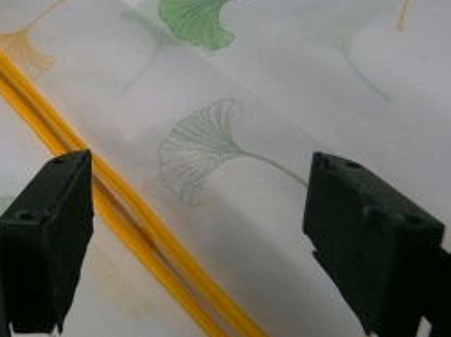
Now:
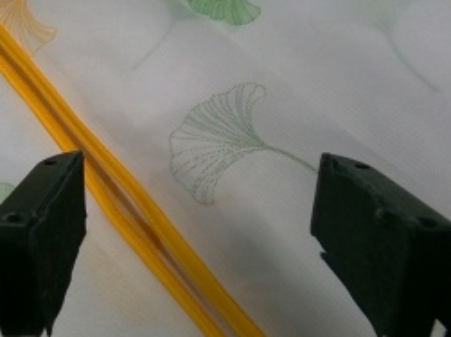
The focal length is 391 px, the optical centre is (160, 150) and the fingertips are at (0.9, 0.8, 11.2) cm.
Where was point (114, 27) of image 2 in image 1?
[105, 55]
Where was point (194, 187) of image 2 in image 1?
[182, 191]
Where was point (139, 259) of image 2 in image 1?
[135, 257]
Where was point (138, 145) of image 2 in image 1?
[130, 157]
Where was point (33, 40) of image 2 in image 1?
[33, 68]
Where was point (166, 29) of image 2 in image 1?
[152, 55]
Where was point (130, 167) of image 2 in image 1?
[123, 176]
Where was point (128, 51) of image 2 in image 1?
[119, 75]
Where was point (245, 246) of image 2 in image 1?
[229, 242]
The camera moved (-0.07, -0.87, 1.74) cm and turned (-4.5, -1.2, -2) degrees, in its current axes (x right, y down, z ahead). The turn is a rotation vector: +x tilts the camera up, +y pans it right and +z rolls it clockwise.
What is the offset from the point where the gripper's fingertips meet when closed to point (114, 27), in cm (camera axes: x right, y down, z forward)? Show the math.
Match in image 1: (105, 55)
Lens distortion: small
Without the rotation = (105, 55) rotated by (4.5, 1.2, 2) degrees = (116, 20)
Shift in y = 20 - 27 = -7 px, too small to triangulate
Depth by eye ≈ 17.1 cm
Right of the camera = (x - centre x) × depth / focal length = (114 - 160) × 17.1 / 391 = -2.0 cm
Down from the camera = (y - centre y) × depth / focal length = (27 - 150) × 17.1 / 391 = -5.4 cm
Offset = (right, down, depth) - fingertips = (-2.0, -5.4, 17.1) - (0.9, 0.8, 11.2) = (-2.9, -6.2, 5.9) cm
Between the fingers? no
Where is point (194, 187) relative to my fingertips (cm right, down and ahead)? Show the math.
Match in image 1: (182, 191)
Lens distortion: small
Without the rotation = (182, 191) rotated by (4.5, 1.2, 2) degrees = (189, 161)
Shift in y = 161 - 187 = -26 px
Pixels from centre = 161 - 150 = 11 px
Depth = (focal length × move down - pixels from centre × move ahead) / shift = (391 × (-0.87) - 11 × 1.74) / (-26) = (-340.17 - 19.14) / (-26) = -359.31 / (-26) = 13.8 cm
Right of the camera = (x - centre x) × depth / focal length = (194 - 160) × 13.8 / 391 = 1.2 cm
Down from the camera = (y - centre y) × depth / focal length = (187 - 150) × 13.8 / 391 = 1.3 cm
Offset = (right, down, depth) - fingertips = (1.2, 1.3, 13.8) - (0.9, 0.8, 11.2) = (0.3, 0.5, 2.6) cm
Between the fingers? no
